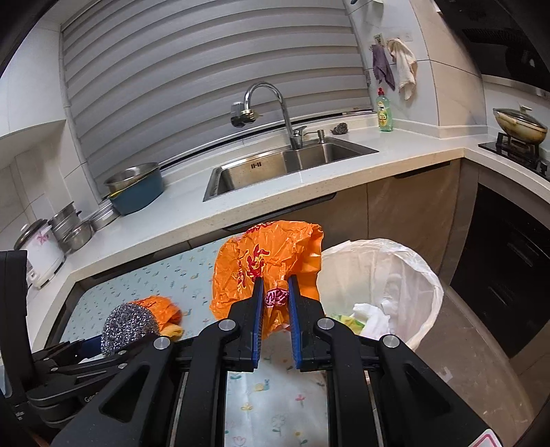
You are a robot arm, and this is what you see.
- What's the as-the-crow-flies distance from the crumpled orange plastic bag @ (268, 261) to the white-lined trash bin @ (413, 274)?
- around 0.332 m
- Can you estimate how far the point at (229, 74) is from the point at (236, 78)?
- around 0.040 m
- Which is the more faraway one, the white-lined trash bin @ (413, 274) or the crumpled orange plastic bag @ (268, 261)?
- the white-lined trash bin
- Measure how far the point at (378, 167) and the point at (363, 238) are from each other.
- around 0.235 m
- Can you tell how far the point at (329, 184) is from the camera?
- around 0.508 m
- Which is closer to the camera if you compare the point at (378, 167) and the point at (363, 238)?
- the point at (378, 167)
